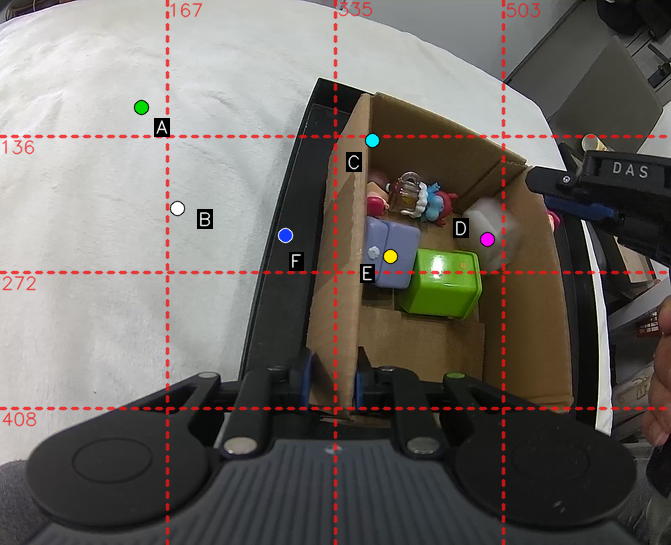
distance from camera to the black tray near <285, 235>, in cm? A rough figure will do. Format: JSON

{"result_cm": 21}

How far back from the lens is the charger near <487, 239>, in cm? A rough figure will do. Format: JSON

{"result_cm": 20}

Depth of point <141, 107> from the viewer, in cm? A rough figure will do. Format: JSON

{"result_cm": 22}

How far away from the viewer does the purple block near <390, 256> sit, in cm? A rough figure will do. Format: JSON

{"result_cm": 18}

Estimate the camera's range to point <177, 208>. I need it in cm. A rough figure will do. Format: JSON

{"result_cm": 20}

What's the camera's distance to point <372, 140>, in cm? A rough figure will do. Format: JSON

{"result_cm": 20}

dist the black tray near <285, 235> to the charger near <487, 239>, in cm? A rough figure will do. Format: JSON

{"result_cm": 14}

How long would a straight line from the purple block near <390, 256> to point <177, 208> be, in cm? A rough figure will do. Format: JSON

{"result_cm": 15}

